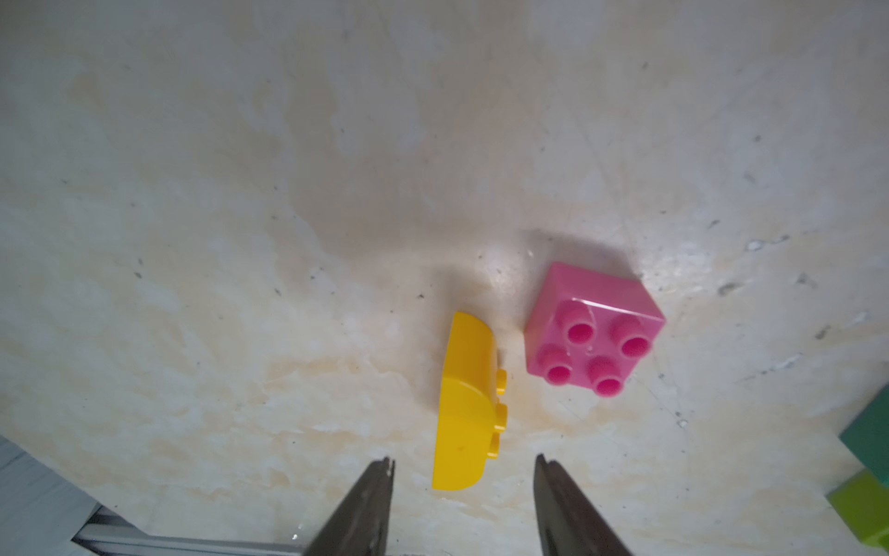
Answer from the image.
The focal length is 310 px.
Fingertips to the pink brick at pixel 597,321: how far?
about 60 millimeters
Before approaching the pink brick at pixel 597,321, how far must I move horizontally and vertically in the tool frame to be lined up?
41 millimeters right, then 41 millimeters up
